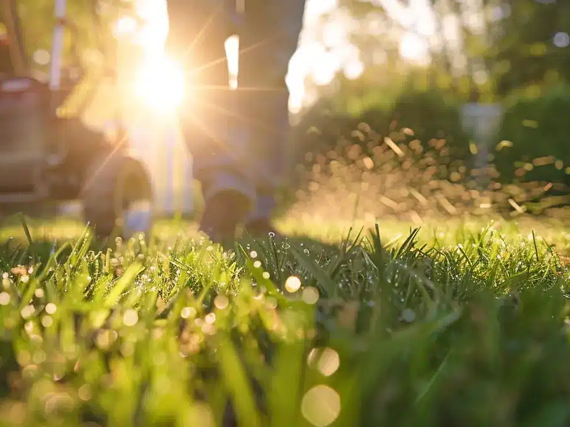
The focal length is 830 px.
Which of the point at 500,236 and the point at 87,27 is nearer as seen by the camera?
the point at 500,236

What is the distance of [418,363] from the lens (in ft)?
2.79

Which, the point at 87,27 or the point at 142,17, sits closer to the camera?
the point at 142,17

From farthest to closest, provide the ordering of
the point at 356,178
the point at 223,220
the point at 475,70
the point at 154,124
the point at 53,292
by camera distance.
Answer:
1. the point at 475,70
2. the point at 154,124
3. the point at 356,178
4. the point at 223,220
5. the point at 53,292

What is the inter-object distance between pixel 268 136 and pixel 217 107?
0.24 m

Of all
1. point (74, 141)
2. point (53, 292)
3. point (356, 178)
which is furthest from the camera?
point (356, 178)

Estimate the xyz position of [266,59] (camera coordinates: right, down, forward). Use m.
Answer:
(-0.07, -0.58, 3.11)

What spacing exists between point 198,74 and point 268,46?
295mm

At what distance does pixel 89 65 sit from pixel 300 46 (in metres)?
1.84

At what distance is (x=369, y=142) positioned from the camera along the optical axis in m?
6.96

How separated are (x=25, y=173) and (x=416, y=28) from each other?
12403mm

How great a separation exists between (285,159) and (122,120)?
3.79 ft

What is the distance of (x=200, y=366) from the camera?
3.18ft

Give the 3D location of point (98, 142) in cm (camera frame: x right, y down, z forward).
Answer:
(-82, -31, 371)

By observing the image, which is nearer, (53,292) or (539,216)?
(53,292)

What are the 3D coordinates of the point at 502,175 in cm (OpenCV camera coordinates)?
(180, -31, 672)

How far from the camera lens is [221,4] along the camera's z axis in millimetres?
2945

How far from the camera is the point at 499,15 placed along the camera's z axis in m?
13.6

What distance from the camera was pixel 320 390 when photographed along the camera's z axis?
74 centimetres

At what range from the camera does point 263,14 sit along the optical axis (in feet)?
10.2

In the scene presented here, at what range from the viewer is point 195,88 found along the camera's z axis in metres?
3.03

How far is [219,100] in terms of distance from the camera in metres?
3.02

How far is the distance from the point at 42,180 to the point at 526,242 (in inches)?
93.9
